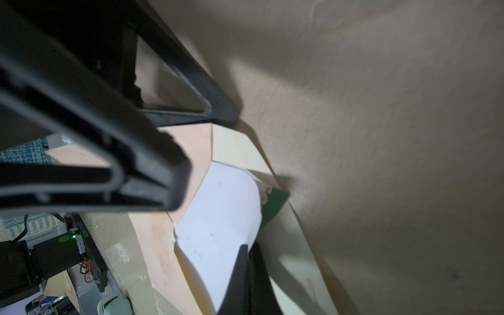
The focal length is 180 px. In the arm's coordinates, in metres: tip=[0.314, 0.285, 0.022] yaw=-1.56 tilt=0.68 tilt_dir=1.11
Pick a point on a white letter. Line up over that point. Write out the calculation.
White letter: pixel (218, 218)
Spot straight below the gripper: (252, 251)
Gap right in the image ≈ -0.020 m
Gap up in the image ≈ 0.014 m
Image right, in the arm's axes = (cos(yaw), sin(yaw)) = (cos(-1.56), sin(-1.56)) = (0.011, -1.000)
Image up, in the arm's axes = (-sin(yaw), cos(yaw)) = (1.000, 0.011)
Move = gap right × image right + gap up × image up = -0.020 × (0.011, -1.000) + 0.014 × (1.000, 0.011) = (0.014, 0.020) m
Goal = tip + move = (0.314, 0.285) + (0.014, 0.020) = (0.328, 0.305) m
Length of the move = √(0.014² + 0.020²) = 0.024 m
Lined up before moving (within 0.02 m)? 0.024 ≥ 0.02, so no
